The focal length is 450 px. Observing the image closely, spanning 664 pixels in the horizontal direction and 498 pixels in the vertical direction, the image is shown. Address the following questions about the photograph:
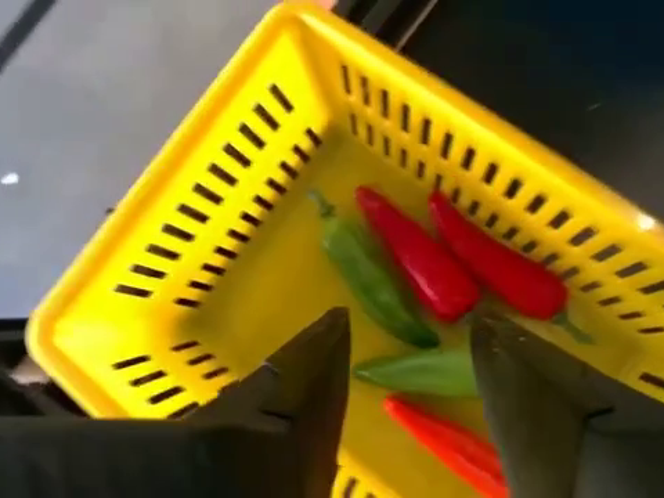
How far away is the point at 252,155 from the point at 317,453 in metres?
0.093

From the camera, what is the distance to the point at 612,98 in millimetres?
145

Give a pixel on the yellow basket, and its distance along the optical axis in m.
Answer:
[192,263], 0.148 m

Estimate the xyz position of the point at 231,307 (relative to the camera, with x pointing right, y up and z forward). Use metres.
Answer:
(-0.035, -0.021, 0.164)

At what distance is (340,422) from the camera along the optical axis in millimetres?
90

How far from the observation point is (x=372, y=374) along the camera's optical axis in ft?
0.478

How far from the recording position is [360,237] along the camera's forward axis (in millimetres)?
151

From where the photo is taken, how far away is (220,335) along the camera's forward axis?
0.535 feet

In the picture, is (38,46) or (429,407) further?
(38,46)

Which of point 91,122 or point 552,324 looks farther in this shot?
point 91,122

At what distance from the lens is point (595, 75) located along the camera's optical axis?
14.8 cm

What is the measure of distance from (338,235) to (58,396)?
4.38 inches

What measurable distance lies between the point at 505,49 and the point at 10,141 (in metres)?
0.211

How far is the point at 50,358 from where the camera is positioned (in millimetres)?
117

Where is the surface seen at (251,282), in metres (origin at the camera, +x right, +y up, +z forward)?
(-0.029, -0.012, 0.164)

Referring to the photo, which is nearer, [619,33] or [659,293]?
[659,293]

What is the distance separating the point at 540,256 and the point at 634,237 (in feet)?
0.130

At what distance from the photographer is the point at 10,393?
0.537ft
